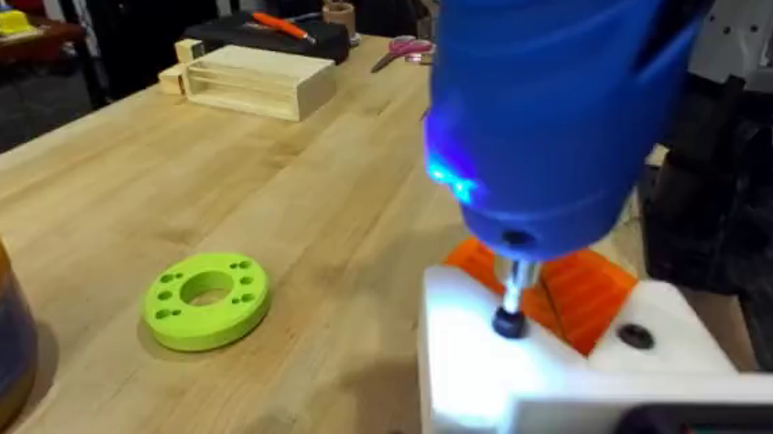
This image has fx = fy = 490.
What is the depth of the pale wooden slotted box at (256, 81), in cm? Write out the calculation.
True size ≈ 21.0 cm
Opposite edges: (185, 69), (333, 94)
Apparent size = sqrt((333 - 185)^2 + (94 - 69)^2) = 150 px
Distance from the camera = focal length * true size / apparent size = 490 * 21.0 / 150 = 68.6 cm
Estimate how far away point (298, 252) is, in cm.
43.3
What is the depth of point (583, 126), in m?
0.095
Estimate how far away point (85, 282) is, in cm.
39.5
